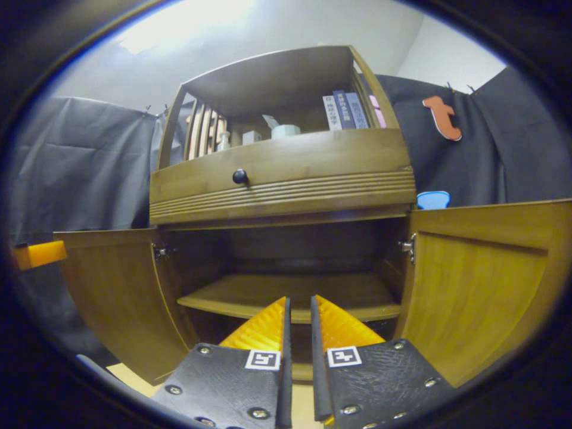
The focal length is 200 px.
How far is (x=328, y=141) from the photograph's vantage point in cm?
26.7

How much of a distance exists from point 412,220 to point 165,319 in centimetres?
55.2

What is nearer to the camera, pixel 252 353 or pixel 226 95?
pixel 252 353

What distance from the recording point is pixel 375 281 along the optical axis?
1.352 feet

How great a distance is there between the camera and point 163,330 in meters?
0.298

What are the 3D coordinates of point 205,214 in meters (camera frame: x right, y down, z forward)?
(-0.137, -0.001, 0.302)

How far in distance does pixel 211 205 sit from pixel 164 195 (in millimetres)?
132

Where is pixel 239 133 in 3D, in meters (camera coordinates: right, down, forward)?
(-0.193, -0.380, 0.706)

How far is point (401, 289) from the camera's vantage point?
291 millimetres

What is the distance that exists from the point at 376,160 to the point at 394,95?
0.817m

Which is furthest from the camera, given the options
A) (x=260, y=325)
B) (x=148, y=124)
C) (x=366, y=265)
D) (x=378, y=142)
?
(x=148, y=124)

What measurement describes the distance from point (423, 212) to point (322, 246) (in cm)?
35.7

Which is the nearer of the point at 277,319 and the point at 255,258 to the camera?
the point at 277,319

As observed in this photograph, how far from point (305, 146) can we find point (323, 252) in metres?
0.368

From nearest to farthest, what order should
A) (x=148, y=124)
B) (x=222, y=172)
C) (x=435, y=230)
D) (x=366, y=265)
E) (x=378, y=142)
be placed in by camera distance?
(x=435, y=230)
(x=378, y=142)
(x=222, y=172)
(x=366, y=265)
(x=148, y=124)

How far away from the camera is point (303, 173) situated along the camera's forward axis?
27.0 cm

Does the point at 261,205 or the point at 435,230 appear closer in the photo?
the point at 435,230

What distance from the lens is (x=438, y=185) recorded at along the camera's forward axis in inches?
22.38

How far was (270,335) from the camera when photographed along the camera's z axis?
0.274 ft

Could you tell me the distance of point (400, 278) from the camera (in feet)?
1.006

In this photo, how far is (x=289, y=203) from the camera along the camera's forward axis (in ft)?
0.883

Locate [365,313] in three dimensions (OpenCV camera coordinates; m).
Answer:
(0.144, 0.205, 0.284)

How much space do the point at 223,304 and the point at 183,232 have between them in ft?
0.718
